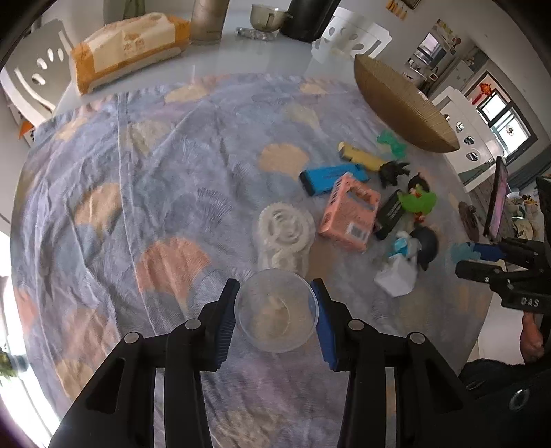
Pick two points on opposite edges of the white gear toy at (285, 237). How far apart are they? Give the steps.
Actual span: about 4.4 cm
Endpoints: (255, 233), (313, 242)
Span in pixels = sqrt((313 - 255)^2 + (242 - 233)^2) = 59 px
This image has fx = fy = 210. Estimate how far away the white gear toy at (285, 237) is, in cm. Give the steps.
Depth = focal length * actual span / span in pixels = 210 * 4.4 / 59 = 15.7 cm
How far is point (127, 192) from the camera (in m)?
0.14
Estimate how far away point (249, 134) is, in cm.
19.6
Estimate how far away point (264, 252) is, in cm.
14.9
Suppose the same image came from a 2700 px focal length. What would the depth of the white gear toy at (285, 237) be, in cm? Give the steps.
Depth = focal length * actual span / span in pixels = 2700 * 4.4 / 59 = 201.4 cm
